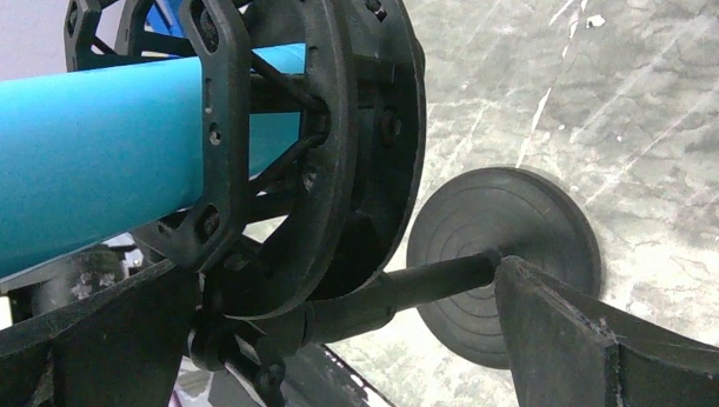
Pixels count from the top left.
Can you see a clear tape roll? No.
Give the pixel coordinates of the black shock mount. (330, 132)
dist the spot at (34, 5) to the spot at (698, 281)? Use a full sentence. The estimated distance from the spot at (698, 281) to the spot at (34, 5) is 24.9 inches.
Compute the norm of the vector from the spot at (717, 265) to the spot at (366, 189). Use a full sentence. The spot at (366, 189) lies at a distance from the spot at (717, 265) of about 7.3 inches.
